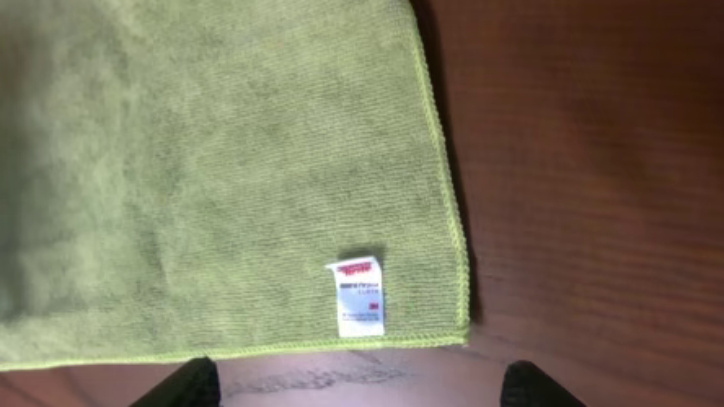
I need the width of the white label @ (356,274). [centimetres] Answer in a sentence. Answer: Measured across, the white label @ (356,274) comes to 2.1 centimetres.
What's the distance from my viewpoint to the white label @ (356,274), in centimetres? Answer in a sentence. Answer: The distance between the lens and the white label @ (356,274) is 23.0 centimetres.
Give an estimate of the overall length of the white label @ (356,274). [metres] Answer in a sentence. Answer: Measured end to end, the white label @ (356,274) is approximately 0.034 metres.
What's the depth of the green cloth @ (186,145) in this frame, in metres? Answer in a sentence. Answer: The distance from the camera to the green cloth @ (186,145) is 0.258 metres.
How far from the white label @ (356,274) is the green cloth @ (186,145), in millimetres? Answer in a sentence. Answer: Taking depth into account, the green cloth @ (186,145) and the white label @ (356,274) are 105 millimetres apart.
